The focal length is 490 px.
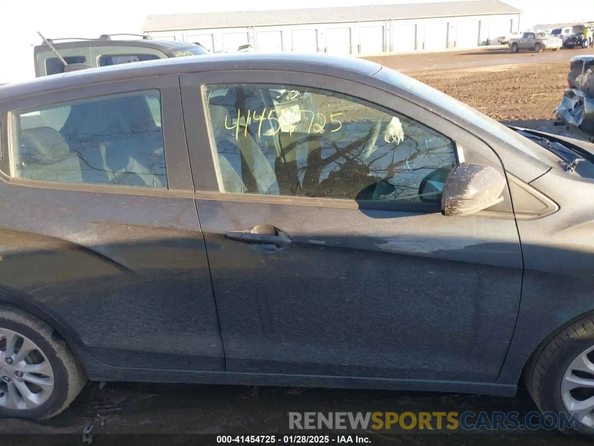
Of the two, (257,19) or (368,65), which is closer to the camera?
(368,65)

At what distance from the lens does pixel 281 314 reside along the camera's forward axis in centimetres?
226

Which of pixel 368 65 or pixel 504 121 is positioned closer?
pixel 368 65

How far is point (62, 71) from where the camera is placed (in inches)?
260

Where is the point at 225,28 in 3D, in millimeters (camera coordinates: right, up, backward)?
(-7031, 18975, -47500)

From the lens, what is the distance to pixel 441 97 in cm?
246

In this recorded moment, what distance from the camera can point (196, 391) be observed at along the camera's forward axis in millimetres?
2832

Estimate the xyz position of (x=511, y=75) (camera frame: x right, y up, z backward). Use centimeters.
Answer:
(797, 547, -1803)

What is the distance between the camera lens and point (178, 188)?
7.24ft

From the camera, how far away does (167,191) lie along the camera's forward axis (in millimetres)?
2215

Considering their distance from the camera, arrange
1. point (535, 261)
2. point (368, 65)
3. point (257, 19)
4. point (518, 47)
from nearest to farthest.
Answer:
point (535, 261), point (368, 65), point (518, 47), point (257, 19)

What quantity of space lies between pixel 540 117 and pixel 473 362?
897cm

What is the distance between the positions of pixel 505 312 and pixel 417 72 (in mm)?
21111

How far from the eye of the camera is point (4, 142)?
2.34m

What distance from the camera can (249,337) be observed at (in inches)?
91.4

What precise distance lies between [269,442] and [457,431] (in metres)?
0.96

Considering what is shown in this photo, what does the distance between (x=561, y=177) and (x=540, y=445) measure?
1305 mm

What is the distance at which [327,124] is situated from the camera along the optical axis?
2.28 metres

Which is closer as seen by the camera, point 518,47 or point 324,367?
point 324,367

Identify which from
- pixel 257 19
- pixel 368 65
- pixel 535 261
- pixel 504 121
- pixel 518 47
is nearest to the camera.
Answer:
pixel 535 261

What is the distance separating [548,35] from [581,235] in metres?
40.5

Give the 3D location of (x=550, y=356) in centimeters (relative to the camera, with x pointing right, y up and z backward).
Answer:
(114, -60, -219)

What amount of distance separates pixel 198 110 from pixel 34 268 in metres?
1.07
